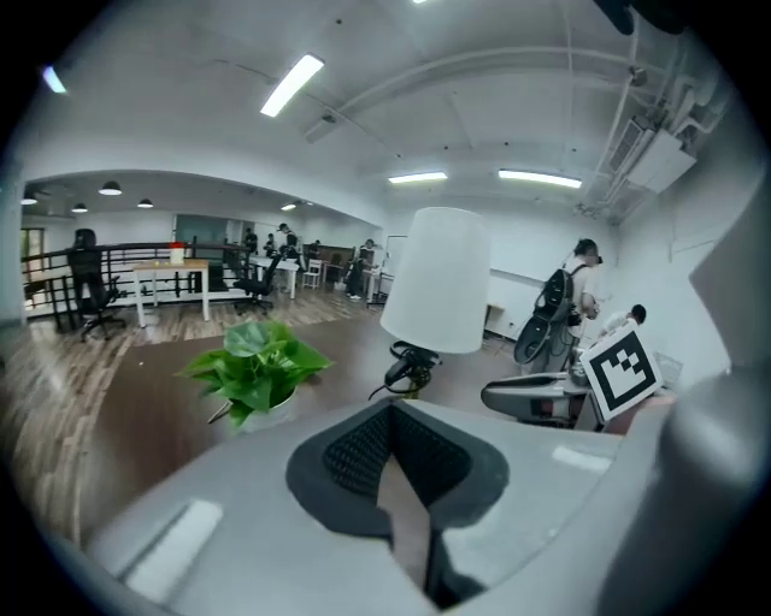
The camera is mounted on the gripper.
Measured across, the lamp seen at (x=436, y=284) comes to 12.8 cm.
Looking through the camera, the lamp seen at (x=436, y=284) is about 20.6 cm away.
